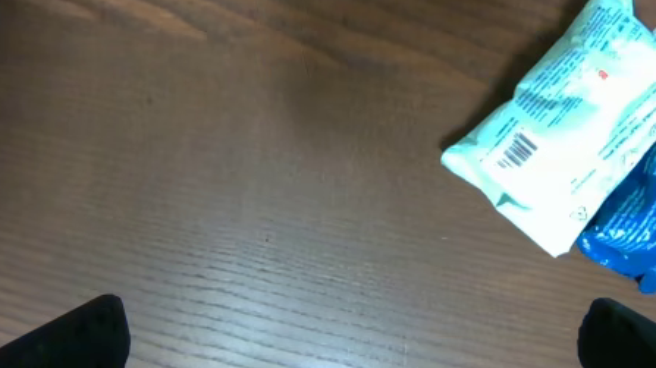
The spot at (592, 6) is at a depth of 22.6 centimeters.
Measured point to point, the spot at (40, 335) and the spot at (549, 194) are 22.5 centimeters apart.
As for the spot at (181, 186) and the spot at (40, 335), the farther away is the spot at (181, 186).
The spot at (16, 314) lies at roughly 26.7 centimeters from the camera.
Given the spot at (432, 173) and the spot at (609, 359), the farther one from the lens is the spot at (432, 173).
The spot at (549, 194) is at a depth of 23.8 centimeters.
